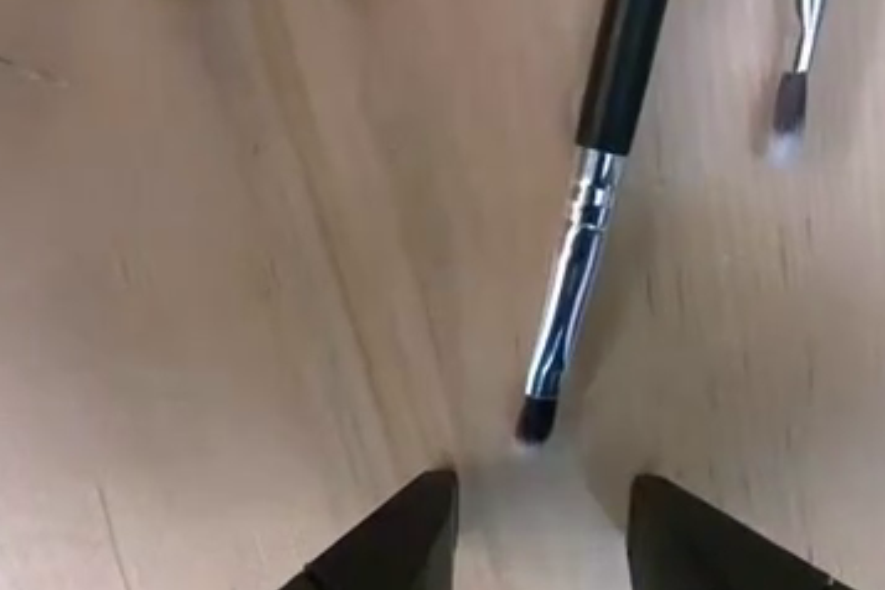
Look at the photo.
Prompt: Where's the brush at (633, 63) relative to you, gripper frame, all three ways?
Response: Right: 0.7 cm, up: 5.8 cm and back: 0.6 cm.

